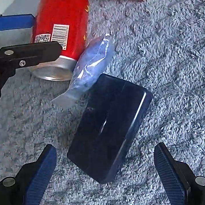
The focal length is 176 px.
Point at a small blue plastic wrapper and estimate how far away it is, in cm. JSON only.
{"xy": [92, 67], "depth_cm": 15.0}
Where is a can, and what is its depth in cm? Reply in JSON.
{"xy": [61, 28], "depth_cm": 15.7}
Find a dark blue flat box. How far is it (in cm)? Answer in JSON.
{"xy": [111, 136], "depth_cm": 14.7}
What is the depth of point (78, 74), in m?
0.149
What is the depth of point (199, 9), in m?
0.137
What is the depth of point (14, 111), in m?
0.262
